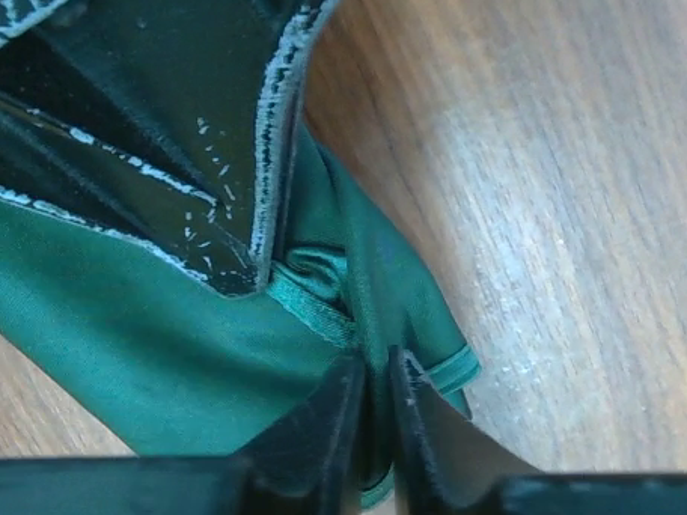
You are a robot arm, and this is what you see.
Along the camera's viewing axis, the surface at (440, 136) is 15 cm out.
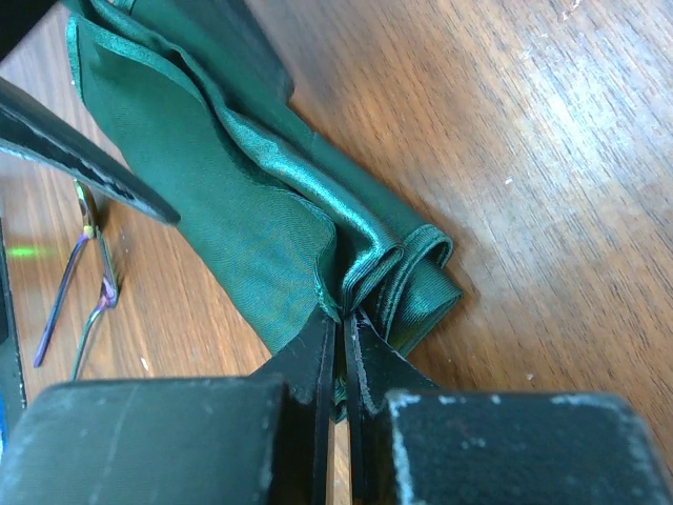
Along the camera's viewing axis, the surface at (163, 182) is 21 cm out.
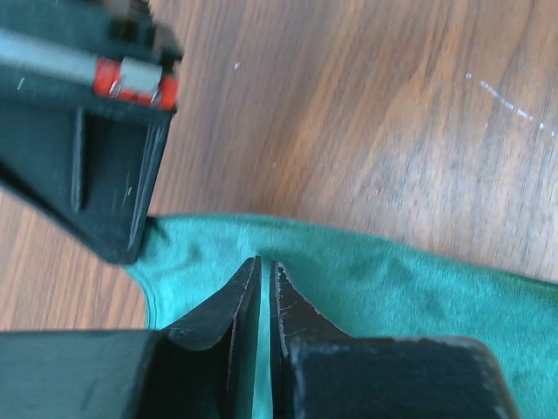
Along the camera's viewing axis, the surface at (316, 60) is 19 cm out.
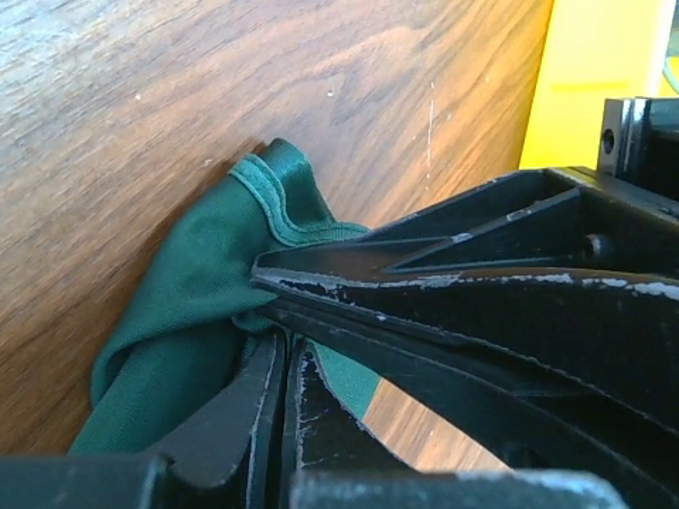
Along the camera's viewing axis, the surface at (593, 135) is 28 cm out.
